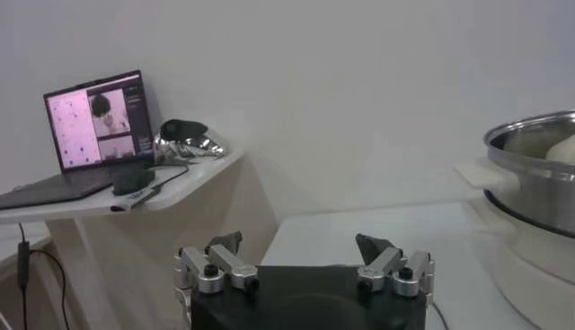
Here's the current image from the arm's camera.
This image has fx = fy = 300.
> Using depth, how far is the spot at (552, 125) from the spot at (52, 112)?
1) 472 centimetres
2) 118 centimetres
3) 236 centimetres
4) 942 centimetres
2
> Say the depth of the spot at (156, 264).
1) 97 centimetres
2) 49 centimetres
1
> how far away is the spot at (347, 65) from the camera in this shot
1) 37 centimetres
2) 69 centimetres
2
